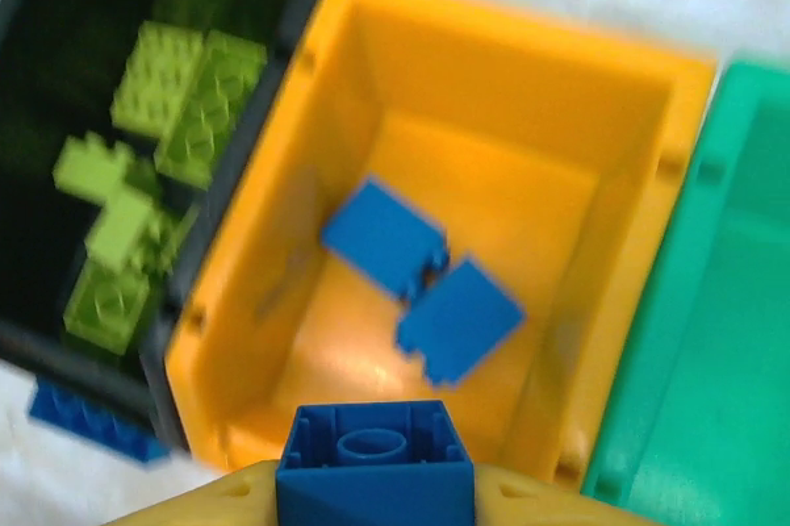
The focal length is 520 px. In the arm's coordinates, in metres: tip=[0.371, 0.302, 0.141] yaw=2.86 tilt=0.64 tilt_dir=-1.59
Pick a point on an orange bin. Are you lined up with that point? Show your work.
Orange bin: at (514, 121)
Going straight down, the gripper lands at: (373, 491)
Error right in the image ≈ 0.040 m
Error up in the image ≈ 0.119 m
Image right, in the arm's axes = (cos(yaw), sin(yaw)) = (cos(2.86), sin(2.86)) = (-0.961, 0.278)
Image up, in the arm's axes = (-sin(yaw), cos(yaw)) = (-0.278, -0.961)
Move = error right × image right + error up × image up = 0.040 × (-0.961, 0.278) + 0.119 × (-0.278, -0.961) = (-0.072, -0.103) m
New position = tip + move = (0.371, 0.302) + (-0.072, -0.103) = (0.299, 0.199) m
Distance to move = √((-0.072)² + (-0.103)²) = 0.126 m
Lined up (within 0.02 m)? 0.126 ≥ 0.02, so no
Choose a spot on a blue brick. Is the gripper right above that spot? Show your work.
Blue brick: at (87, 416)
Going straight down, the gripper lands at: (373, 491)
Error right in the image ≈ -0.144 m
Error up in the image ≈ 0.006 m
Image right, in the arm's axes = (cos(yaw), sin(yaw)) = (cos(2.86), sin(2.86)) = (-0.961, 0.278)
Image up, in the arm's axes = (-sin(yaw), cos(yaw)) = (-0.278, -0.961)
Move = error right × image right + error up × image up = -0.144 × (-0.961, 0.278) + 0.006 × (-0.278, -0.961) = (0.137, -0.046) m
New position = tip + move = (0.371, 0.302) + (0.137, -0.046) = (0.508, 0.256) m
Distance to move = √(0.137² + (-0.046)²) = 0.145 m
Lined up (within 0.02 m)? 0.145 ≥ 0.02, so no
